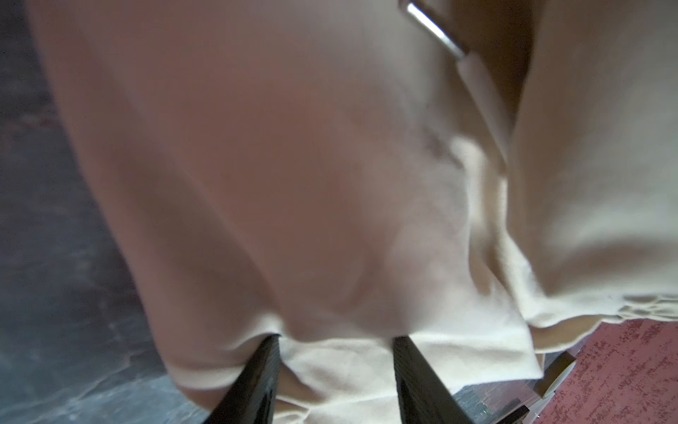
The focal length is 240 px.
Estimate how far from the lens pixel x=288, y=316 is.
around 8.2 cm
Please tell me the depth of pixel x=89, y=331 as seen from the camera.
around 6.6 cm
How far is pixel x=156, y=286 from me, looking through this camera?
around 6.7 cm
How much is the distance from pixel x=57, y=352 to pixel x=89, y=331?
around 0.9 cm
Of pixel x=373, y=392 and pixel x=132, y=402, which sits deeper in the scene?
pixel x=373, y=392
